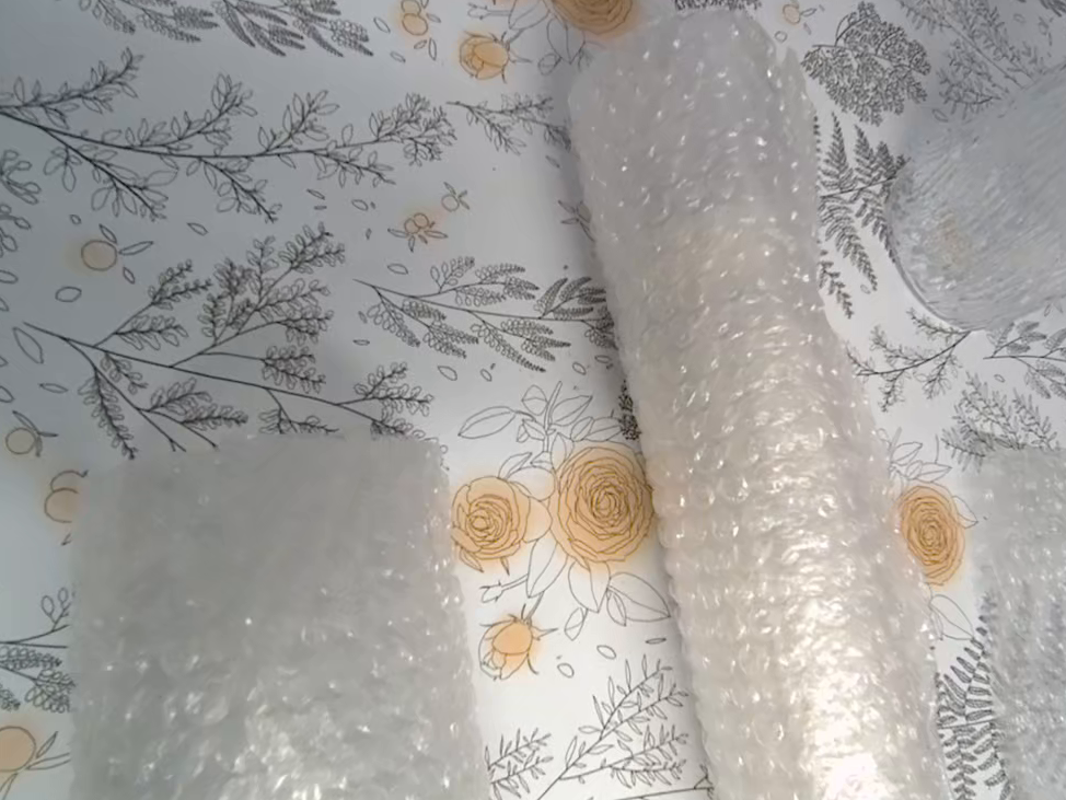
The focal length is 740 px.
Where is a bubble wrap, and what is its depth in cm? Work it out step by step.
Pixel: (692, 112)
Endpoints: (673, 581), (895, 534)
Size in the image = √((895 - 673)² + (581 - 534)²) = 227 px
True size ≈ 6.9 cm
Depth = focal length · true size / size in the image = 740 · 6.9 / 227 = 22.5 cm
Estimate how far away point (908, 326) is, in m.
0.326
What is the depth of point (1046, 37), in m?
0.392
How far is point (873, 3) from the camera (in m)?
0.352
